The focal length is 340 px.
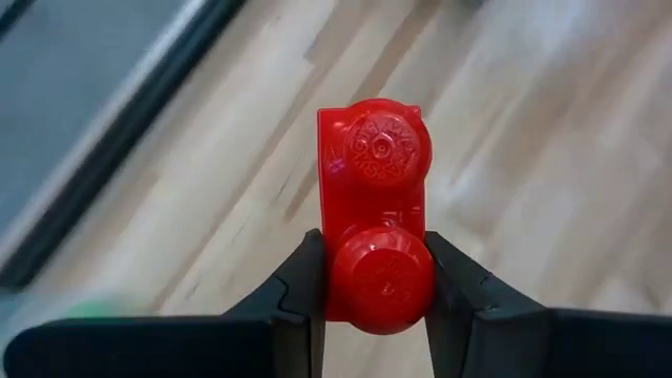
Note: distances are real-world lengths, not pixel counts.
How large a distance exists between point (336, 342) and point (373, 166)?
0.200 m

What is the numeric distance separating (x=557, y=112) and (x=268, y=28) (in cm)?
24.5

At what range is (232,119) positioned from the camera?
27.7cm

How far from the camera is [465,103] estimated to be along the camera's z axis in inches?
10.66

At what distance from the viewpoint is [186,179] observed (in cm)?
27.1

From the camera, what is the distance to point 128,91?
271 mm

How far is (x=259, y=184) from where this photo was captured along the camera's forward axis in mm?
268

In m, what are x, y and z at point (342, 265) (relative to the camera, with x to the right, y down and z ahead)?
(0.001, 0.018, 0.085)

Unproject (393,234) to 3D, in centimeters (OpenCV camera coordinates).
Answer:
(1.4, 1.1, 8.6)

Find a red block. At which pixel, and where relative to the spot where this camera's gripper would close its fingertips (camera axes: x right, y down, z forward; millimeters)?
(375,214), offset (0, -13, -16)

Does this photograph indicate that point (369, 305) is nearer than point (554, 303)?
Yes

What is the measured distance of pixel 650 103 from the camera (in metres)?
0.264

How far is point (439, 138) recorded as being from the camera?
0.879 feet

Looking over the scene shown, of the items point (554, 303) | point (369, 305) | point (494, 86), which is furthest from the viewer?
point (494, 86)

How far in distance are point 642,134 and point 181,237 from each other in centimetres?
36.7

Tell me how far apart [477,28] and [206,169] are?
9.84 inches

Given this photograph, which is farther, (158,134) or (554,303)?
(158,134)

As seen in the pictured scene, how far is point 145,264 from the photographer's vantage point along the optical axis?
262 millimetres
